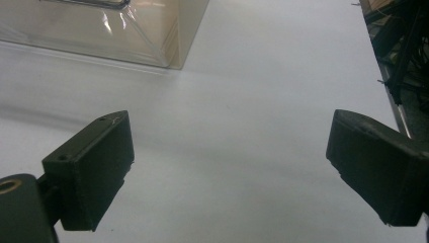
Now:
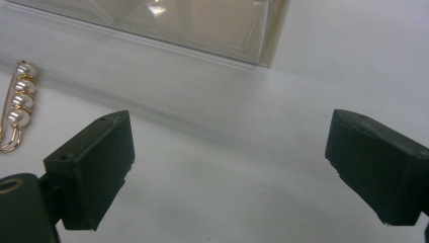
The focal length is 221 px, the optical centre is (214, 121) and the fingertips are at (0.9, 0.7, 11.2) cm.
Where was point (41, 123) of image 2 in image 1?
out of view
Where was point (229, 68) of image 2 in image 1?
[142, 73]
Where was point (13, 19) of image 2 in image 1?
out of view
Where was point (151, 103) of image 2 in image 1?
[65, 113]
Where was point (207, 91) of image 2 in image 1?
[121, 96]
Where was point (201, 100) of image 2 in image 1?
[115, 105]
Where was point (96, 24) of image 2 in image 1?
[12, 42]
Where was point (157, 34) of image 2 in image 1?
[74, 48]
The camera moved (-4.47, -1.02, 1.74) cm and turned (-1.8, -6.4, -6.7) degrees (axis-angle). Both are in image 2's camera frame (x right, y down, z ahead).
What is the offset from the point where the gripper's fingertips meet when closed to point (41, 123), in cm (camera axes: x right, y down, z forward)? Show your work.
Match in image 1: out of view, so can't triangulate
Depth ≈ 14.4 cm
Right of the camera = (x − centre x) × depth / focal length = (41 − 214) × 14.4 / 221 = -11.3 cm
Down from the camera = (y − centre y) × depth / focal length = (123 − 121) × 14.4 / 221 = 0.1 cm
From the fingertips = (right, down, depth) − fingertips = (-11.3, 0.1, 14.4) − (0.9, 0.7, 11.2) = (-12.2, -0.6, 3.2) cm
Would the fingertips close on that exact spot? no
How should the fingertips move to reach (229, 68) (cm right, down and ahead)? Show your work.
Match in image 1: (142, 73)
Lens distortion: small
Corrected for the turn = (142, 73) rotated by (1.8, 6.4, 6.7) degrees = (174, 61)
Disparity in x = 174 − 229 = -55 px
Pixels from centre = 174 − 214 = -40 px
Depth = (focal length × move right − pixels from centre × move ahead) / disparity = (221 × (-4.47) − (-40) × 1.74) / (-55) = (-987.87 − (-69.6)) / (-55) = -918.27 / (-55) = 16.7 cm
Right of the camera = (x − centre x) × depth / focal length = (229 − 214) × 16.7 / 221 = 1.1 cm
Down from the camera = (y − centre y) × depth / focal length = (68 − 121) × 16.7 / 221 = -4.0 cm
From the fingertips = (right, down, depth) − fingertips = (1.1, -4.0, 16.7) − (0.9, 0.7, 11.2) = (0.2, -4.7, 5.5) cm
Would the fingertips close on that exact spot? no
